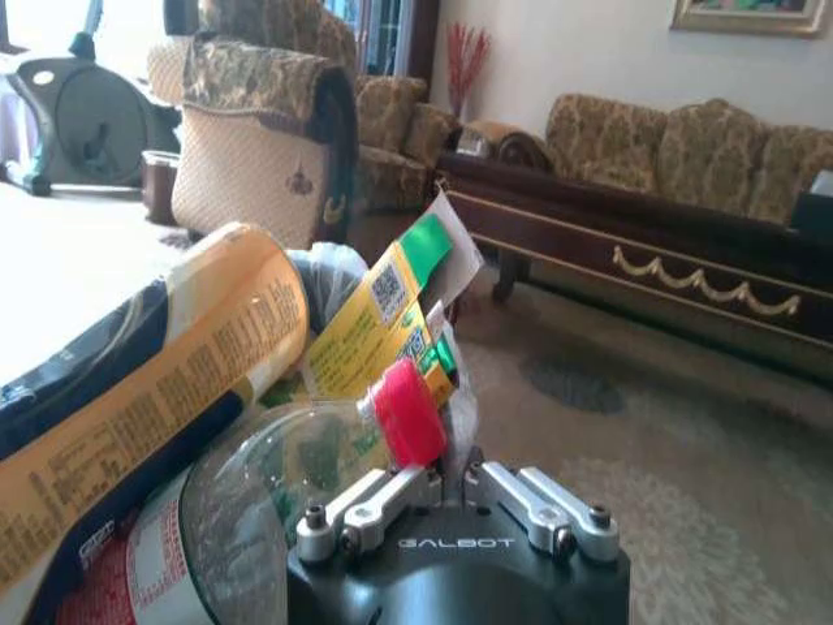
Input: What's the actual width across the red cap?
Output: 2.3 centimeters
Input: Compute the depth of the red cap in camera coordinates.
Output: 16.1 centimeters
